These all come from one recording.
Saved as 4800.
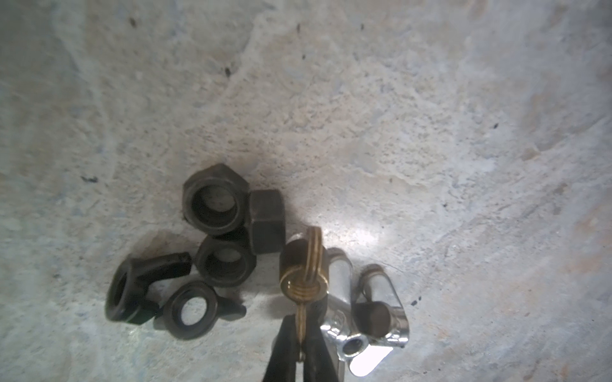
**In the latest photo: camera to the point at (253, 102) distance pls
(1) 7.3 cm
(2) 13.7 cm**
1

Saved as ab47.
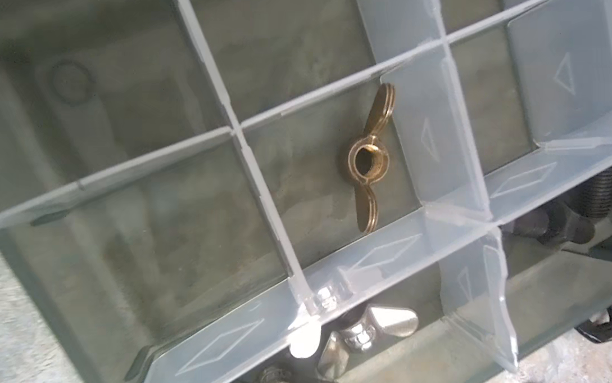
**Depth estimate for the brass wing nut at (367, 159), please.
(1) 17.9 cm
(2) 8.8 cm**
1

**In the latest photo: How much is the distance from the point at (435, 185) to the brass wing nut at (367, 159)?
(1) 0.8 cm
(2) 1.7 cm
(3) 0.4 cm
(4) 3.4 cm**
4

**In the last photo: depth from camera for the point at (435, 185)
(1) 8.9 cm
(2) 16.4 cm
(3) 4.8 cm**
2

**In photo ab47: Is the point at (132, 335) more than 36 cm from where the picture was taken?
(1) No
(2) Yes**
1

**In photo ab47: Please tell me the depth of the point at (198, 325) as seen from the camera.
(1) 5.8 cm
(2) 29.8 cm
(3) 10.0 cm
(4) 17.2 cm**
4

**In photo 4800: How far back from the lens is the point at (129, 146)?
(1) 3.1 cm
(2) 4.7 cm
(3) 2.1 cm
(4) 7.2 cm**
4

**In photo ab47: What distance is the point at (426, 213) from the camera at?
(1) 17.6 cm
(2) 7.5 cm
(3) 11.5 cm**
1

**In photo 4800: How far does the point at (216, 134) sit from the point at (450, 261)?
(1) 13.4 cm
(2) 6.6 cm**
1

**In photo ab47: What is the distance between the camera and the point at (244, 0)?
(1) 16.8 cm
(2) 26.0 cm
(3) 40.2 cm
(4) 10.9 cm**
1

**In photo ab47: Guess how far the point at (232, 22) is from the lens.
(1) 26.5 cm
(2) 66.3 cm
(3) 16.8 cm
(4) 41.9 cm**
3

